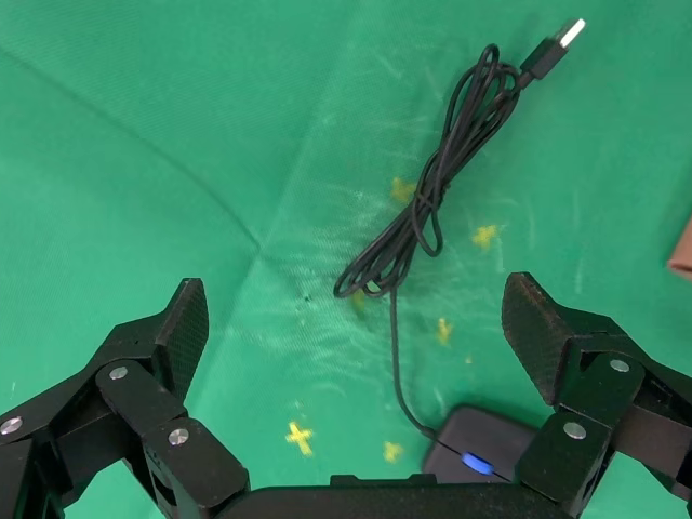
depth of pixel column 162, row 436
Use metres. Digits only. 0.080
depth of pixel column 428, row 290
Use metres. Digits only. 0.271
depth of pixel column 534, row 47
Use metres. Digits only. 0.258
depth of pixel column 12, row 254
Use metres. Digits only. 0.213
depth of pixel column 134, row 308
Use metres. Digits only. 0.233
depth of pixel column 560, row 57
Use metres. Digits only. 0.250
